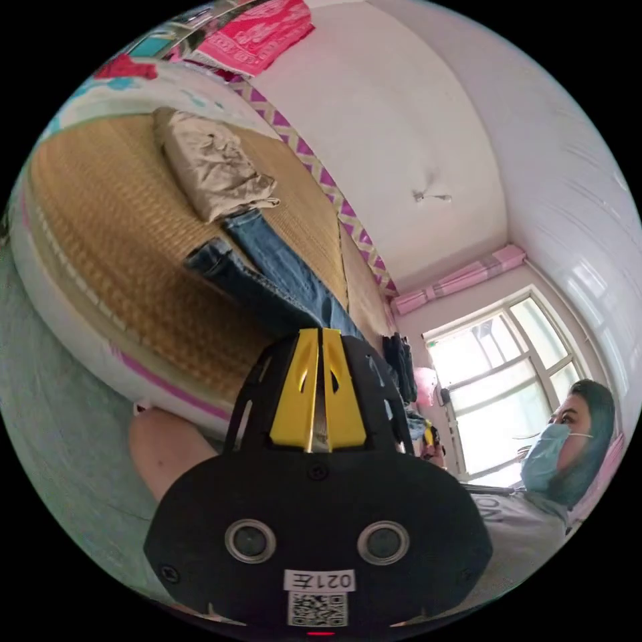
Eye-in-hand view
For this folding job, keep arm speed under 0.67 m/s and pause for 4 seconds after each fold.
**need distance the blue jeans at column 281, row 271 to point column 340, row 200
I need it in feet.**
7.5

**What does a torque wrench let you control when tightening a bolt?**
The tightening torque applied

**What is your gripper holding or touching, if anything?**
Its tips are at the blue jeans, but it isn't clear whether they are gripping them.

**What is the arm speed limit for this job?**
0.67 m/s

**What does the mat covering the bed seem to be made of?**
Woven straw or bamboo

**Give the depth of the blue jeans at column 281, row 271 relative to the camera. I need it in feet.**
1.8

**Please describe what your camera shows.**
A black gripper with yellow jaws is over a bed where clothes are laid out, with a masked person near a bright window.

